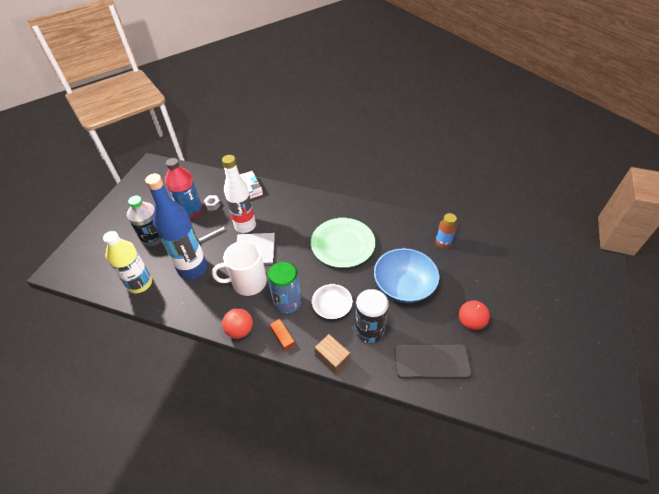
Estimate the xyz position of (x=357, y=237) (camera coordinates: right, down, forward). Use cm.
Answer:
(7.3, -2.6, 115.5)

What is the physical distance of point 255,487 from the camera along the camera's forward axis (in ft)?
5.088

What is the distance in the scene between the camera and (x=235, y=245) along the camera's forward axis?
1023 millimetres

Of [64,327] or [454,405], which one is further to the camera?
[64,327]

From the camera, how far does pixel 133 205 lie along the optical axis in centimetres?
106.4

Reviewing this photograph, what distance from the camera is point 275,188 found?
50.71 inches

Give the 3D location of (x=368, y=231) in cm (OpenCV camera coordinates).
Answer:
(10.3, -4.0, 115.3)

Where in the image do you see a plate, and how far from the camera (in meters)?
(343, 242), 1.144 meters

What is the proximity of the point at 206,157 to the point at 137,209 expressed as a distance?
5.703 ft

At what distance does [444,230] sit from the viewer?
1083mm

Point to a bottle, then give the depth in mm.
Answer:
(126, 264), 980 mm

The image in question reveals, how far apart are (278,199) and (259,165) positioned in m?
1.476

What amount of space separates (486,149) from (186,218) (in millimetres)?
2232

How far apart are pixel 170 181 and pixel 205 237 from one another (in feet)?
0.558

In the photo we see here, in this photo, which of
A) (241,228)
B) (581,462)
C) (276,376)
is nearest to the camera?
(581,462)

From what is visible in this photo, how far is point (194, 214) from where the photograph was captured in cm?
121.0

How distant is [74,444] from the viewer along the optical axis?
1.653m

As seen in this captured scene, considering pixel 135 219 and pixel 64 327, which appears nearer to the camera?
pixel 135 219

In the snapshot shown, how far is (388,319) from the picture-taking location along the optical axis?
100.2 centimetres
